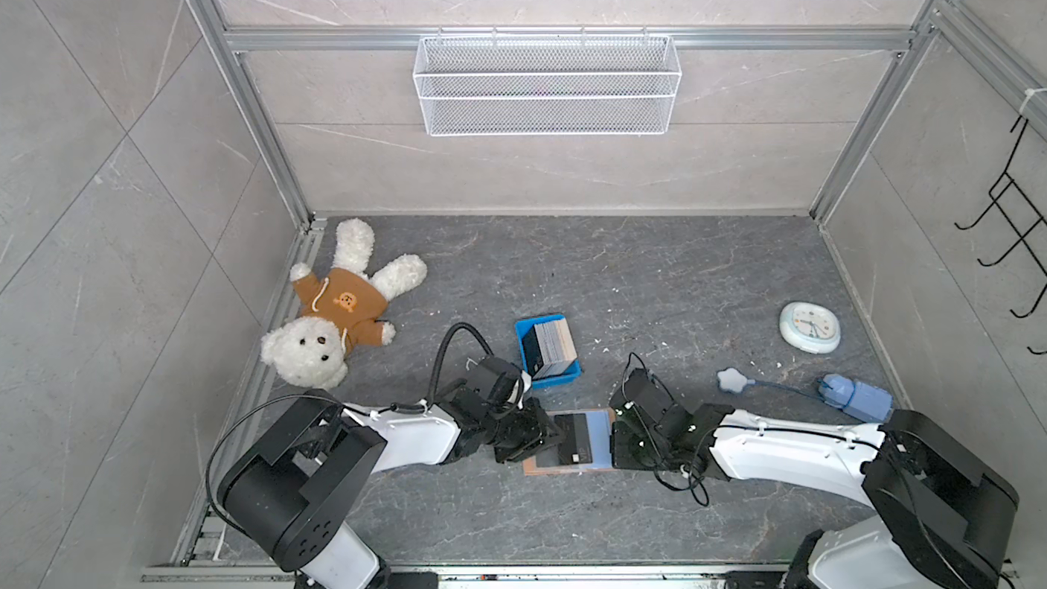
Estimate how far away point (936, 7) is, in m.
0.89
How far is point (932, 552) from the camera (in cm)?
44.2
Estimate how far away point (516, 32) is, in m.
0.92
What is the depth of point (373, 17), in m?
0.92
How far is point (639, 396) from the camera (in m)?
0.69
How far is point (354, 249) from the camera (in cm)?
103.0
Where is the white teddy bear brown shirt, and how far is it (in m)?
(341, 306), 0.974 m
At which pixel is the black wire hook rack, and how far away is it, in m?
(1042, 249), 0.736 m
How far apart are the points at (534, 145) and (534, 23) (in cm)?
26.2
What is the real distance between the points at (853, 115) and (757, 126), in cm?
18.9
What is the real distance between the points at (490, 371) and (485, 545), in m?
0.28
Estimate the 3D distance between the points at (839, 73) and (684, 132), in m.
0.29
